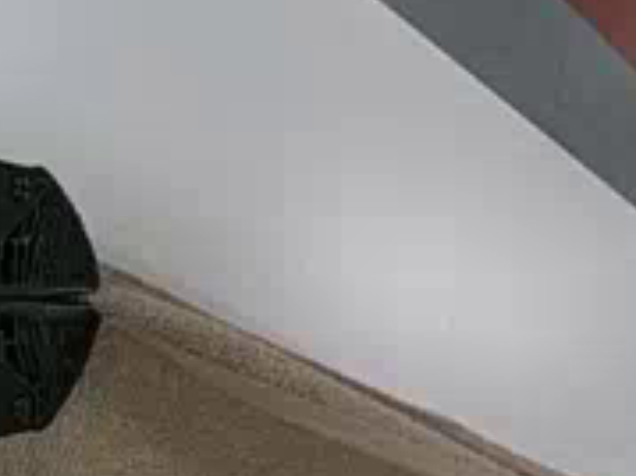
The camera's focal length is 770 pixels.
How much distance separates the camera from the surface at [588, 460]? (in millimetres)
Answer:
Approximately 369mm
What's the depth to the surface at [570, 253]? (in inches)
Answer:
Approximately 16.4in
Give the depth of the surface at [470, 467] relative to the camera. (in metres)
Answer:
Approximately 0.315m
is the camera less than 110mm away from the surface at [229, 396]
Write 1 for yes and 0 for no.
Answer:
0
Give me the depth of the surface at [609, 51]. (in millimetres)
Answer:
Approximately 2231mm
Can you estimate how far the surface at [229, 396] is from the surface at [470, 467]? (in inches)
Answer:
Approximately 4.5in
